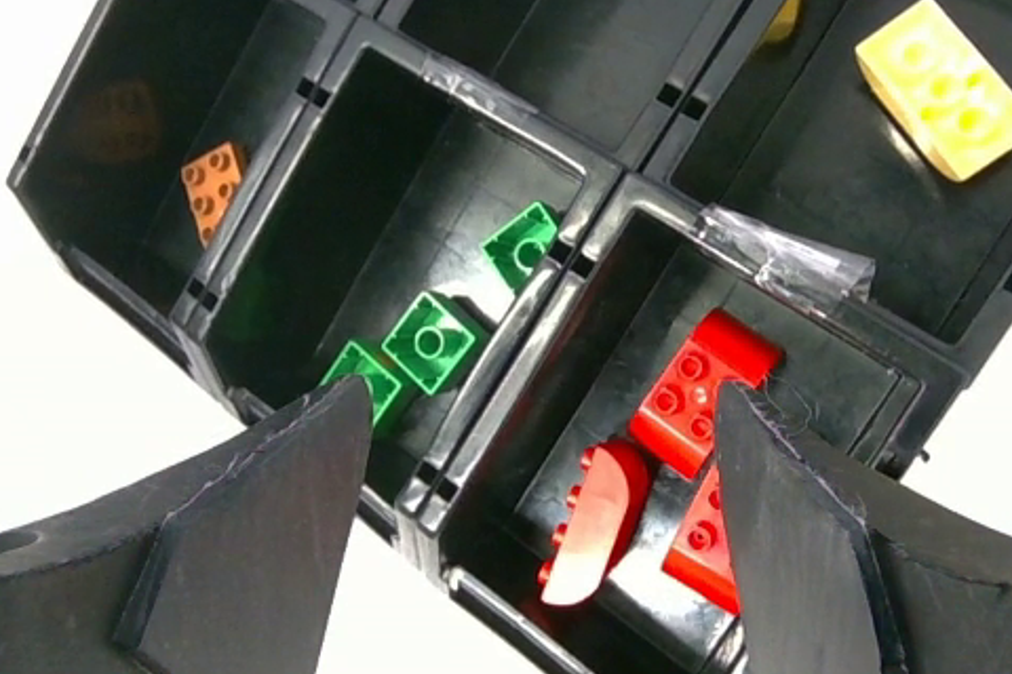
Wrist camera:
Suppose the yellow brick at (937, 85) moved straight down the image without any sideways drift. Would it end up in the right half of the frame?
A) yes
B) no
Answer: A)
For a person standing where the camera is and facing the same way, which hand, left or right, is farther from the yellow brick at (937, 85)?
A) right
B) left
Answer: B)
